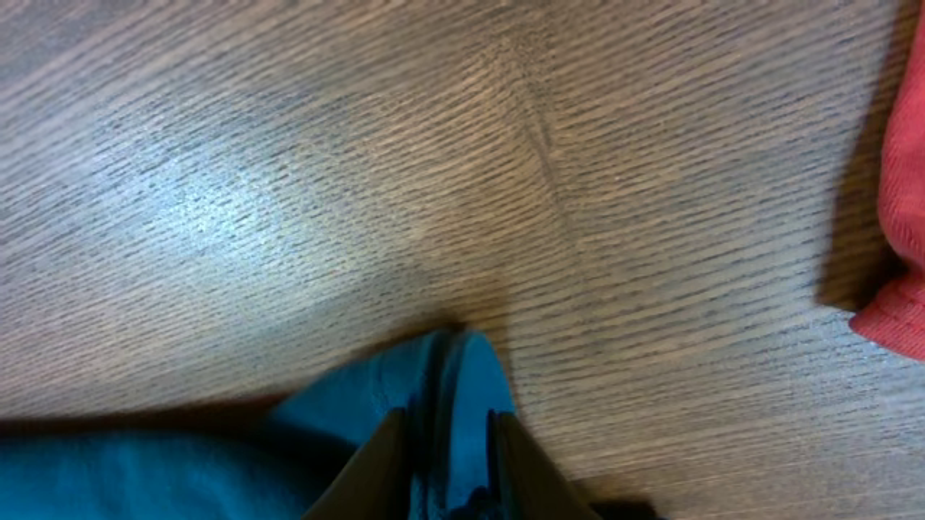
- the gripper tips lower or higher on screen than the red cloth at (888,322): Lower
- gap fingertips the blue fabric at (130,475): 6.2 inches
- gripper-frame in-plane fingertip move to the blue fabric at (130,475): 4.9 inches left, 3.1 inches down
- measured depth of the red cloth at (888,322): 4.5 inches
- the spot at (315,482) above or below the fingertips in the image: Below
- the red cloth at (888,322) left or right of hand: Right
